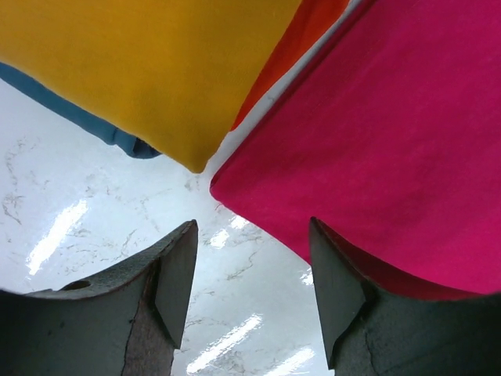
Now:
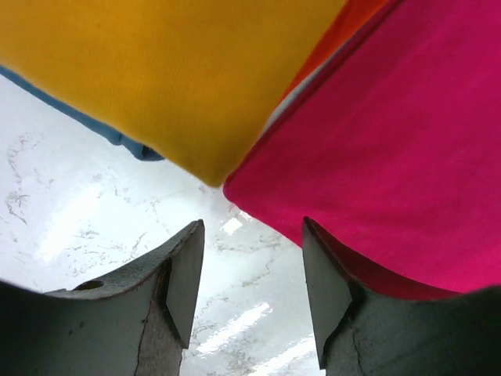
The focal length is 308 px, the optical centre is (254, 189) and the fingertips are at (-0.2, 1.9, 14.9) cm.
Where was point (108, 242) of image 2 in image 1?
[100, 240]
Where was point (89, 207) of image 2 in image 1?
[82, 207]
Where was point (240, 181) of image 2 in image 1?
[225, 181]
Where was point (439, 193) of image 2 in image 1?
[403, 186]
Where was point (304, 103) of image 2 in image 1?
[281, 108]
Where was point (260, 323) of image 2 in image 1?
[246, 316]
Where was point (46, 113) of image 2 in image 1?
[43, 116]
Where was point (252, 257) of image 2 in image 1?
[235, 250]
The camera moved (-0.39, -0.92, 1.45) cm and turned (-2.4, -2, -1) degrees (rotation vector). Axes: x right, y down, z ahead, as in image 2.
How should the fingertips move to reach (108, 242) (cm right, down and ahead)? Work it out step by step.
In image 1: (100, 240)
Lens distortion: small
Without the rotation = (100, 240) rotated by (2.4, 2, 1) degrees = (113, 224)
Shift in y = 224 - 242 = -18 px
Pixels from centre = 224 - 189 = 35 px
Depth = (focal length * move down - pixels from centre * move ahead) / shift = (308 * (-0.92) - 35 * 1.45) / (-18) = (-283.36 - 50.75) / (-18) = -334.11 / (-18) = 18.6 cm
Right of the camera = (x - centre x) * depth / focal length = (108 - 254) * 18.6 / 308 = -8.8 cm
Down from the camera = (y - centre y) * depth / focal length = (242 - 189) * 18.6 / 308 = 3.2 cm
From the fingertips = (right, down, depth) - fingertips = (-8.8, 3.2, 18.6) - (-0.2, 1.9, 14.9) = (-8.6, 1.3, 3.7) cm
Between the fingers? no
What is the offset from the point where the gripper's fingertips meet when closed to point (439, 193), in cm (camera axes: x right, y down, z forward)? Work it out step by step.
In image 1: (403, 186)
Lens distortion: small
Without the rotation = (403, 186) rotated by (2.4, 2, 1) degrees = (417, 176)
Shift in x = 417 - 439 = -22 px
Pixels from centre = 417 - 254 = 163 px
Depth = (focal length * move right - pixels from centre * move ahead) / shift = (308 * (-0.39) - 163 * 1.45) / (-22) = (-120.12 - 236.35) / (-22) = -356.47 / (-22) = 16.2 cm
Right of the camera = (x - centre x) * depth / focal length = (439 - 254) * 16.2 / 308 = 9.7 cm
Down from the camera = (y - centre y) * depth / focal length = (193 - 189) * 16.2 / 308 = 0.2 cm
From the fingertips = (right, down, depth) - fingertips = (9.7, 0.2, 16.2) - (-0.2, 1.9, 14.9) = (9.9, -1.7, 1.3) cm
Between the fingers? no
